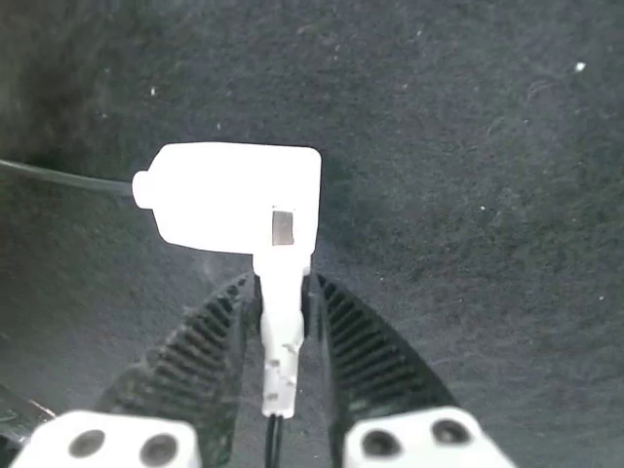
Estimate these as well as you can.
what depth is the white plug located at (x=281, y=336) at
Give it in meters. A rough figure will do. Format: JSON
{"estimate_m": 0.12}
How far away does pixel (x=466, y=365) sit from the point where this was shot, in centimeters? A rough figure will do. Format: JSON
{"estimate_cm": 18}
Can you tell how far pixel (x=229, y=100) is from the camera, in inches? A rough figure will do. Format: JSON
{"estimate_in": 5}
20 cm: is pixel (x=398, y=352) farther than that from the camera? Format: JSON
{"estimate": false}
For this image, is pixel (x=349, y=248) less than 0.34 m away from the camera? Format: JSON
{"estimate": true}
